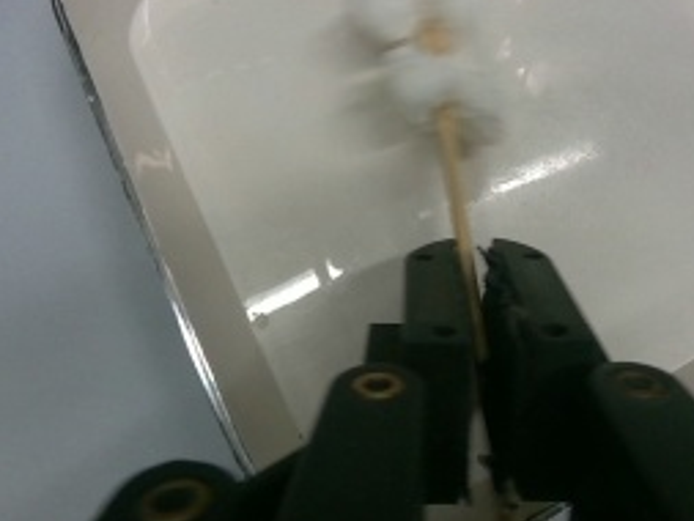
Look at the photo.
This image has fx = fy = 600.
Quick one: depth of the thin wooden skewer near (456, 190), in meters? Depth: 0.120 m.
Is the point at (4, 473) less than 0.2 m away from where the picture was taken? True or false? true
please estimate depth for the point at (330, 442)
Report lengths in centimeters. The camera is 6.0 cm from the point at (330, 442).
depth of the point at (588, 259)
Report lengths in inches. Estimated at 4.5 in.
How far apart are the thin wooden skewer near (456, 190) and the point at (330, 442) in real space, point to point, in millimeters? Best guess: 72 mm.
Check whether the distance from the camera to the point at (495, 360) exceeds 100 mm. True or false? false
